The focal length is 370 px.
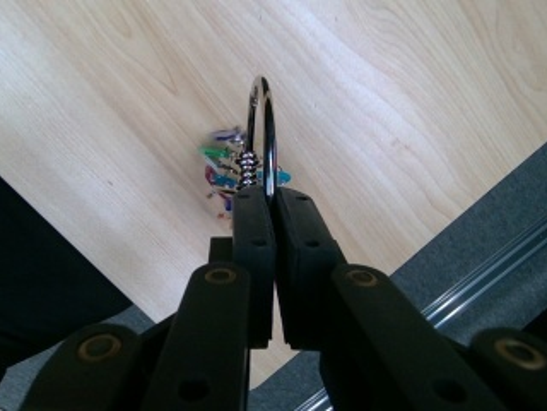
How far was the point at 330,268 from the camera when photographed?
0.264 feet

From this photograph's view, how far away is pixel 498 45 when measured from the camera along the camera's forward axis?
1.014ft

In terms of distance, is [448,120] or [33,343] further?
[33,343]

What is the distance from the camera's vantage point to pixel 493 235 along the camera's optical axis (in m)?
1.156

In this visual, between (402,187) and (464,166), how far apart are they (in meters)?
0.056

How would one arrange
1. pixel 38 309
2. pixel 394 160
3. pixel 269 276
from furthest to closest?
pixel 38 309 > pixel 394 160 > pixel 269 276

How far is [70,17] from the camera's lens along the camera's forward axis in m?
0.238

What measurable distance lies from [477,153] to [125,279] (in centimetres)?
30.6

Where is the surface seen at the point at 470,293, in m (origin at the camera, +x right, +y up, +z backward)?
(0.595, -0.268, -1.185)

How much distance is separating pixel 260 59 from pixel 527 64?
0.715 feet

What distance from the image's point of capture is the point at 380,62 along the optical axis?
11.46 inches

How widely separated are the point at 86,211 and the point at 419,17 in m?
0.290

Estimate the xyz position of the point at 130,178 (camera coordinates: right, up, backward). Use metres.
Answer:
(-0.106, 0.020, -0.268)

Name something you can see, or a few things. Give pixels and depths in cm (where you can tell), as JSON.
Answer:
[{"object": "grey floor", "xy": [508, 197], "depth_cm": 113.6}, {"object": "keys", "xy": [223, 168], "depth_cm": 27.4}, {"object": "ring", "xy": [269, 129]}]

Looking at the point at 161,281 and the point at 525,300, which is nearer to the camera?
the point at 161,281

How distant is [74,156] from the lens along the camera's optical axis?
25.6 cm

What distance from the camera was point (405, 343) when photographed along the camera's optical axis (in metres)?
0.057

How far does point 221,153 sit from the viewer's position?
273 mm
